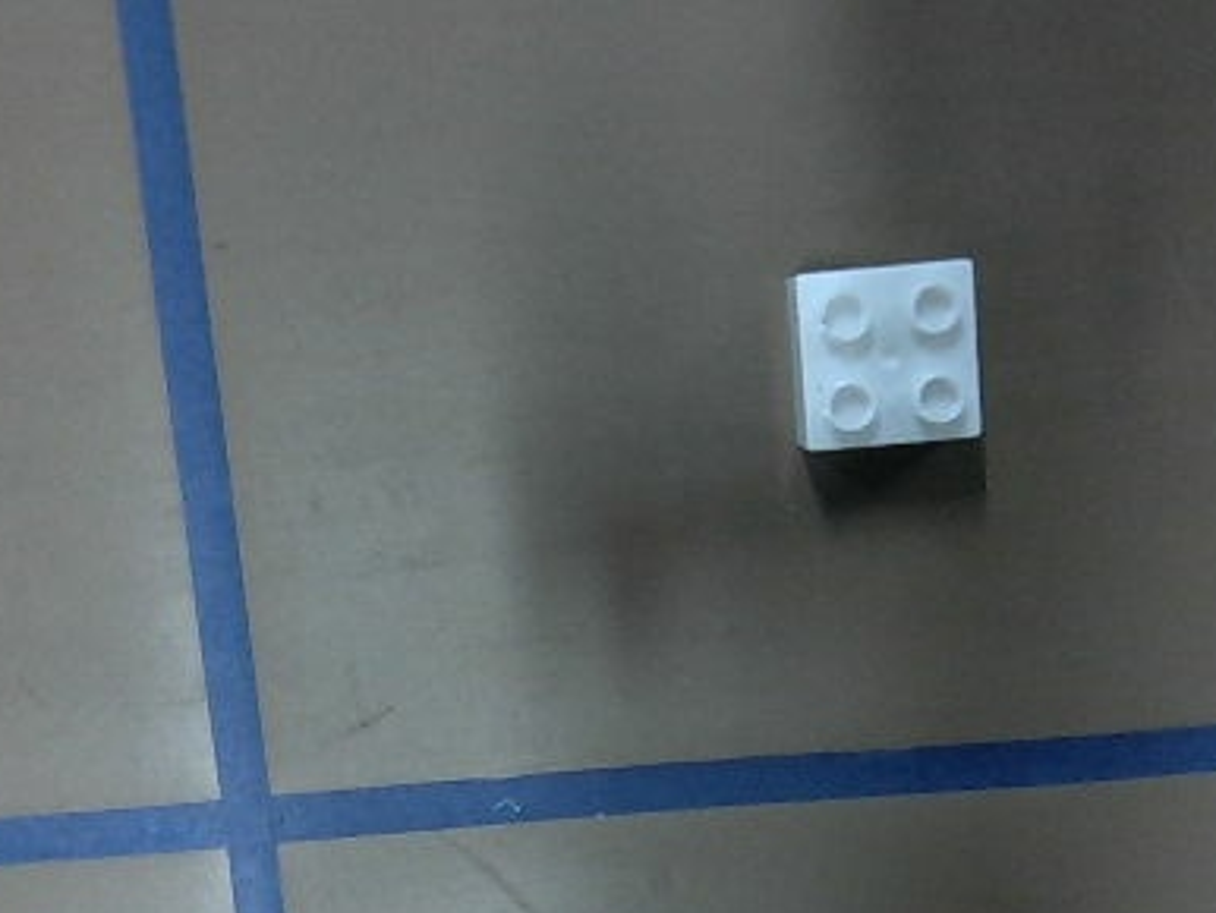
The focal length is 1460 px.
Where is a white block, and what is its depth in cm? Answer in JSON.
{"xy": [886, 351], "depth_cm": 26.3}
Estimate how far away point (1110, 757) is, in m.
0.298
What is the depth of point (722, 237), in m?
0.281
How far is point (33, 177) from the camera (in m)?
0.278
